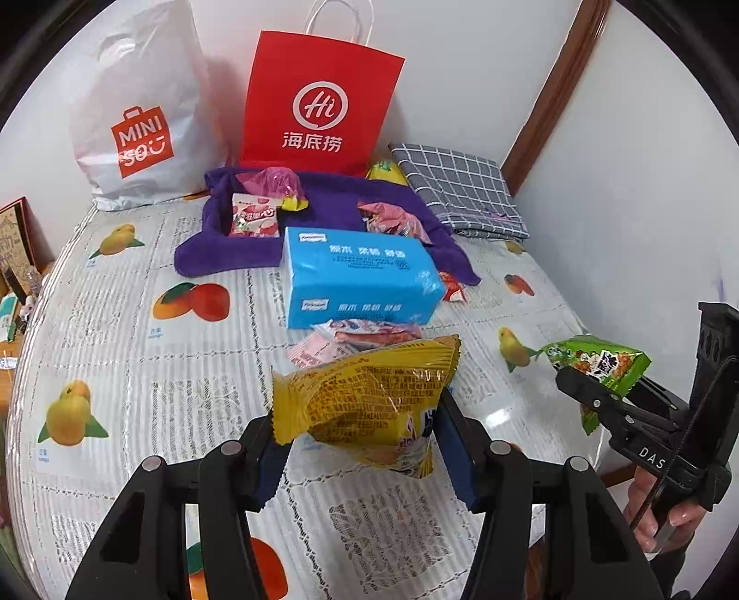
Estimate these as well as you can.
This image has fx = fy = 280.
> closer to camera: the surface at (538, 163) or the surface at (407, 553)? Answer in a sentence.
Pretty sure it's the surface at (407, 553).
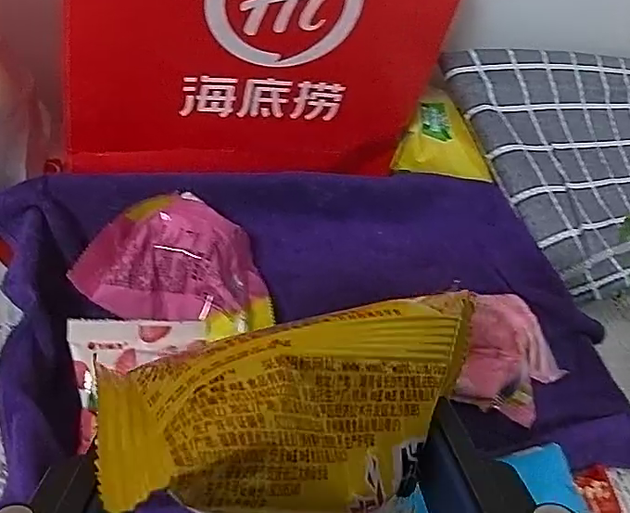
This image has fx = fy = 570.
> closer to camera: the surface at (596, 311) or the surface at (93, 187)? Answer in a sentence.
Pretty sure it's the surface at (93, 187).
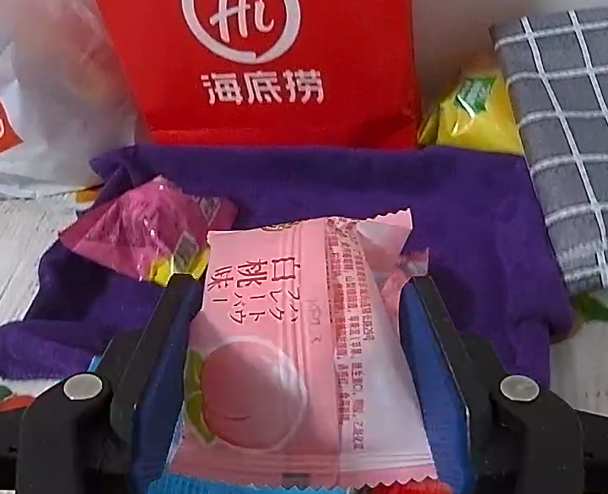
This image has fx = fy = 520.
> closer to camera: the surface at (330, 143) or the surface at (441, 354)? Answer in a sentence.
Pretty sure it's the surface at (441, 354).
